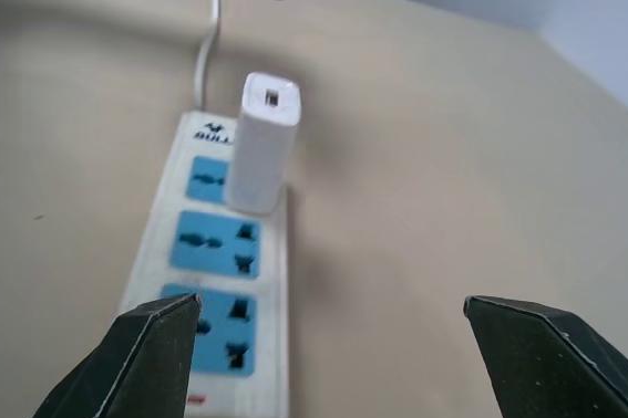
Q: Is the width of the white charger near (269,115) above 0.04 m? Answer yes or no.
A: No.
